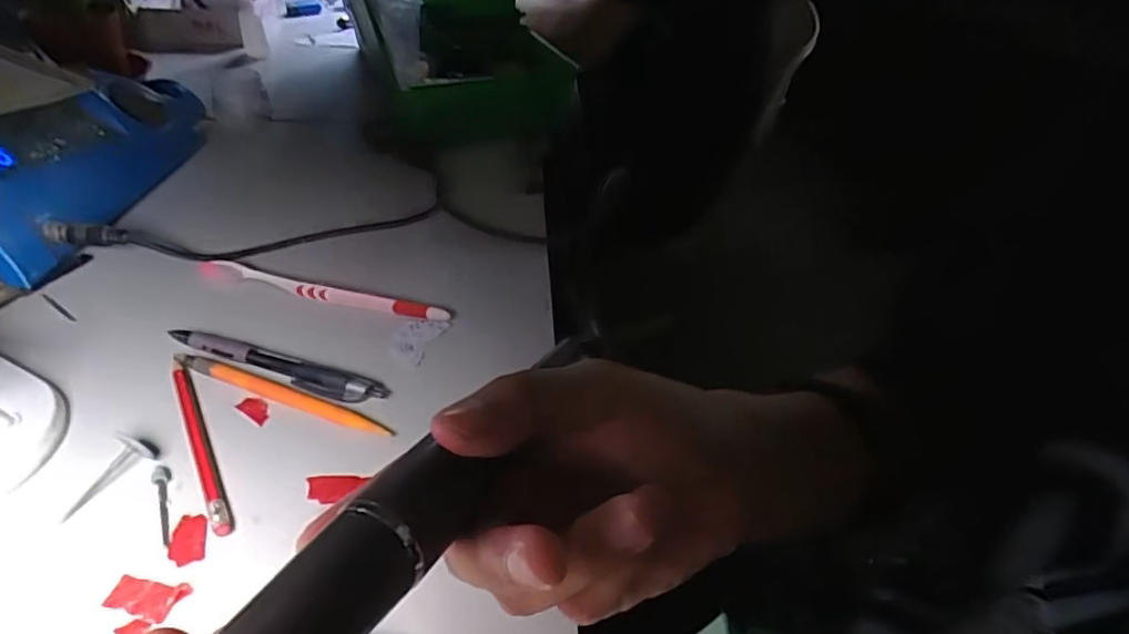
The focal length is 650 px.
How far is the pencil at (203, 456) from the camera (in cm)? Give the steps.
Edge pixels: (174, 357), (225, 536)
Physical size parallel to the image plane ≈ 9.6 cm
Apparent size = √((225 − 174)² + (536 − 357)²) = 186 px
Distance from the camera = focal length × physical size / apparent size = 650 × 9.6 / 186 = 33.5 cm
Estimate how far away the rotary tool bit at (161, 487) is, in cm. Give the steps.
Edge pixels: (165, 465), (165, 548)
Physical size parallel to the image plane ≈ 3.9 cm
Apparent size = 548 − 465 = 83 px
Distance from the camera = focal length × physical size / apparent size = 650 × 3.9 / 83 = 30.5 cm
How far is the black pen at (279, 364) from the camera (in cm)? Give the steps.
Edge pixels: (168, 334), (388, 395)
Physical size parallel to the image plane ≈ 13.1 cm
Apparent size = √((388 − 168)² + (395 − 334)²) = 228 px
Distance from the camera = focal length × physical size / apparent size = 650 × 13.1 / 228 = 37.3 cm
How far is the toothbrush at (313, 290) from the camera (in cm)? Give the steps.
Edge pixels: (202, 263), (452, 318)
Physical size parallel to the image plane ≈ 16.7 cm
Apparent size = √((452 − 202)² + (318 − 263)²) = 256 px
Distance from the camera = focal length × physical size / apparent size = 650 × 16.7 / 256 = 42.4 cm
